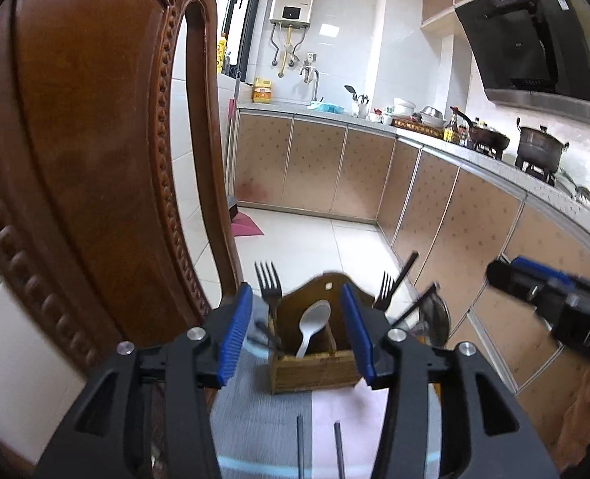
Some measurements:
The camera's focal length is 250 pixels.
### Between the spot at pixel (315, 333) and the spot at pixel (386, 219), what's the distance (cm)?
~154 centimetres

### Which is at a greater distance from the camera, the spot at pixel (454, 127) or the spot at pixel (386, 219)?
the spot at pixel (386, 219)

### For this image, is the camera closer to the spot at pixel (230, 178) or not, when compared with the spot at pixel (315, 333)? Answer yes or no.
no

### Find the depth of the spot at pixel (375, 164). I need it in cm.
~165 centimetres

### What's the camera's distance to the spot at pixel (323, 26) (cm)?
~149 centimetres

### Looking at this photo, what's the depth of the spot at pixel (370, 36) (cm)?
~149 centimetres

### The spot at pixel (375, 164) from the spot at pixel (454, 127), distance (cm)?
~65 centimetres

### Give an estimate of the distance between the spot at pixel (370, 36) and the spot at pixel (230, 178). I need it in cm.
~172 centimetres

